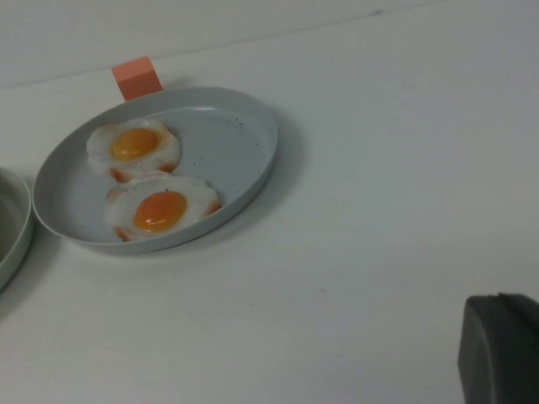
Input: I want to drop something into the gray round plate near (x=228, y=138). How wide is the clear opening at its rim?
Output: About 0.179 m.
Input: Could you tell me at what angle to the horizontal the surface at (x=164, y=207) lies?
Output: About 5°.
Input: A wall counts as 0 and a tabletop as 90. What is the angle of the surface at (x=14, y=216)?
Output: About 82°.
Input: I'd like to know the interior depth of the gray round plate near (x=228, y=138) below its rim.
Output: About 0.016 m.
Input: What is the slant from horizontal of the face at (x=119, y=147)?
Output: About 8°.
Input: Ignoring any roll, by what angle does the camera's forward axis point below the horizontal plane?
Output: About 42°.
